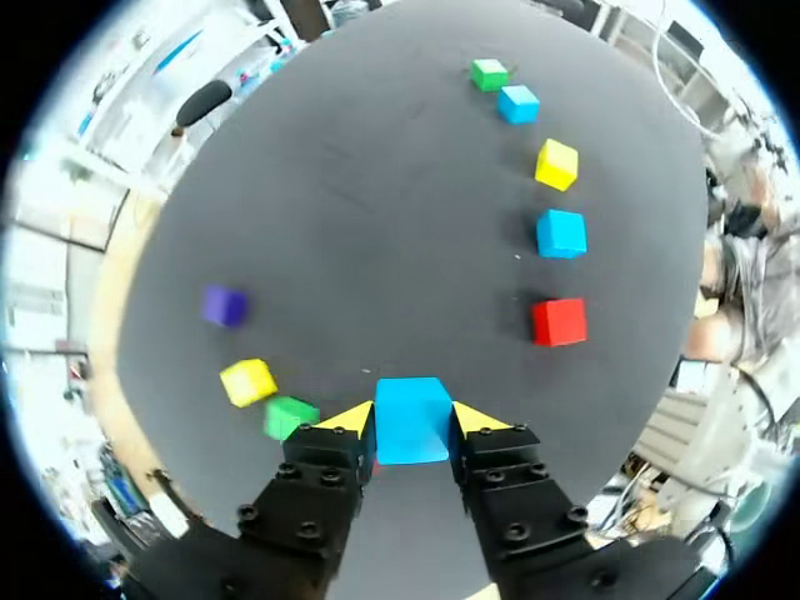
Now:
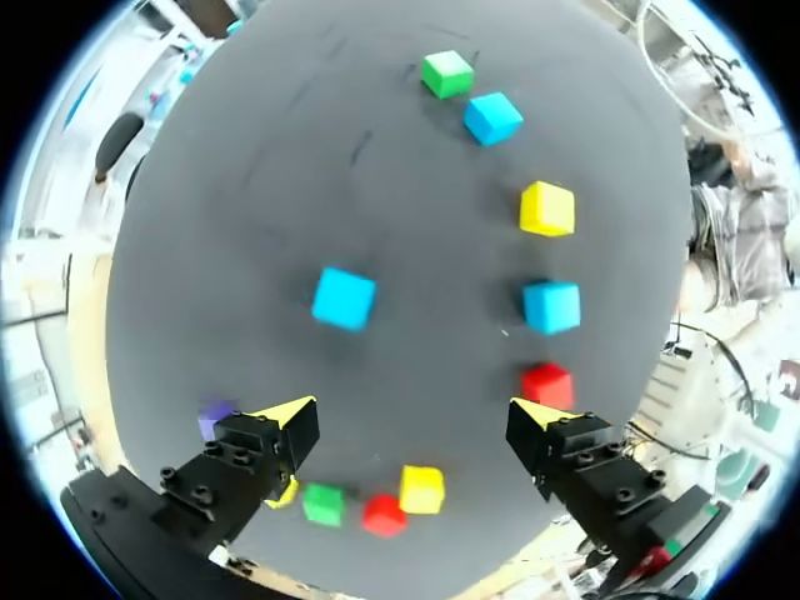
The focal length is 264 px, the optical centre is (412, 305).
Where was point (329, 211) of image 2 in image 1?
[384, 146]
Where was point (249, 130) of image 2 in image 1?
[335, 92]
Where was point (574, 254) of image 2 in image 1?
[585, 212]
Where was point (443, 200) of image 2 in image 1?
[473, 151]
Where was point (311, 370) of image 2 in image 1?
[331, 260]
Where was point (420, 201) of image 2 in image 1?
[455, 149]
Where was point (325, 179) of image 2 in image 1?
[387, 127]
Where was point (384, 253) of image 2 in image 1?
[420, 177]
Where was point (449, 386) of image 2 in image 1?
[456, 299]
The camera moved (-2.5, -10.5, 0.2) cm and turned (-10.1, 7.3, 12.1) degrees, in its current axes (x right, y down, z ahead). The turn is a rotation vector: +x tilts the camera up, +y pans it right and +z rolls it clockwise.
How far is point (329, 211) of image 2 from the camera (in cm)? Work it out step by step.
In image 1: (384, 146)
Lens distortion: too large to triangulate
Depth by eye ≈ 17.7 cm
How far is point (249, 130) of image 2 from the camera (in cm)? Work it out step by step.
In image 1: (335, 92)
Lens distortion: too large to triangulate
Depth by eye ≈ 16.5 cm
